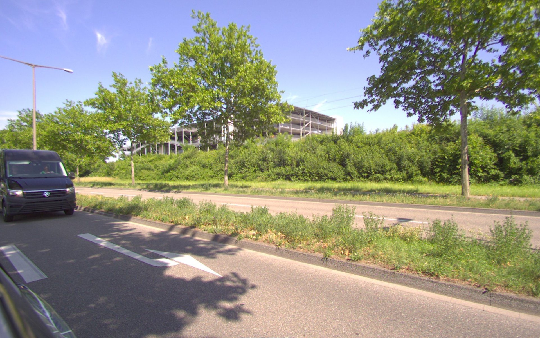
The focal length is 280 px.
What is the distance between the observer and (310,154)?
3168cm

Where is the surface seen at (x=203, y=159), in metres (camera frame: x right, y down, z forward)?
(-10.85, -1.46, 48.97)

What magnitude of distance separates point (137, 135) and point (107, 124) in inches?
131

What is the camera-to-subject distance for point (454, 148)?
22152 mm

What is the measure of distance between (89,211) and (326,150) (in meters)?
23.7

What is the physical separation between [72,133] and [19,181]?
34121mm

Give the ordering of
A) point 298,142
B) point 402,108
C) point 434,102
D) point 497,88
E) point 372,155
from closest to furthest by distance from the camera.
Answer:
point 497,88, point 434,102, point 402,108, point 372,155, point 298,142

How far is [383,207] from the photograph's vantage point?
11.1 meters

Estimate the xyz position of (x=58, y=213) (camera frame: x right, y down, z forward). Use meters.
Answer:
(-8.39, 1.77, 11.36)

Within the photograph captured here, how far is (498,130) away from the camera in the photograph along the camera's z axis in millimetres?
21049

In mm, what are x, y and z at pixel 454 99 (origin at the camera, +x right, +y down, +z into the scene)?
(9287, -3286, 13788)

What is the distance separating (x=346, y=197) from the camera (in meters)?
13.2

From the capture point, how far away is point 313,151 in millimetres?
33454

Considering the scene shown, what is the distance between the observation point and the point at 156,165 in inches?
2455

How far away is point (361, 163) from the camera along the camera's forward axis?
2572 cm

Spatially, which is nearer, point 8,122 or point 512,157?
point 512,157

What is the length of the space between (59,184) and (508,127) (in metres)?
30.1

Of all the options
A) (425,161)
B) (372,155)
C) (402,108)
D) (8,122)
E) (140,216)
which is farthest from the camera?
(8,122)

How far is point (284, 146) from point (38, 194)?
30.7 m

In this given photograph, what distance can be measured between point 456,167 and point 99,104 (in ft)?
106

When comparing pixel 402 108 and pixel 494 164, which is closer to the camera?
pixel 402 108

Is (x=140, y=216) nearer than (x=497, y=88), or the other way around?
(x=140, y=216)

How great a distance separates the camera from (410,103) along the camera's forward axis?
1492cm
